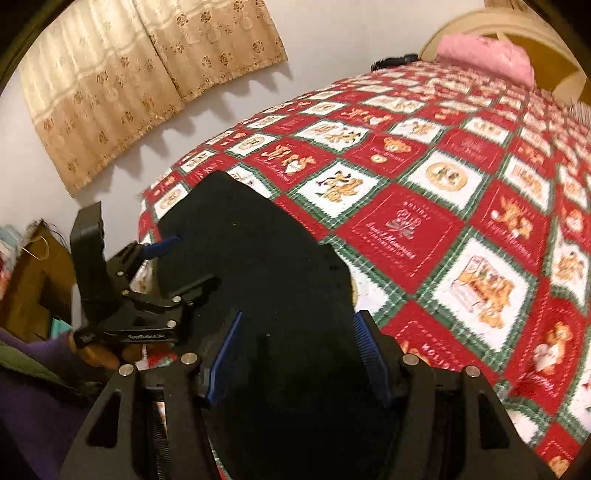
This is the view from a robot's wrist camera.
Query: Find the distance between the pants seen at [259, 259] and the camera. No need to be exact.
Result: 200 mm.
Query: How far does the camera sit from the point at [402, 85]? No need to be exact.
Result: 465 mm.
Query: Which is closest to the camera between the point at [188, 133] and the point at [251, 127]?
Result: The point at [251, 127].
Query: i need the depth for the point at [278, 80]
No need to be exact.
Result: 1147 mm.
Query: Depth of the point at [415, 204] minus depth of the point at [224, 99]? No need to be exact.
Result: -869 mm.
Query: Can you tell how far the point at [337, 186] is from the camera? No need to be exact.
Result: 241 mm.
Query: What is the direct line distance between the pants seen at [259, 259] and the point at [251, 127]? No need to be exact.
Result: 429 mm.
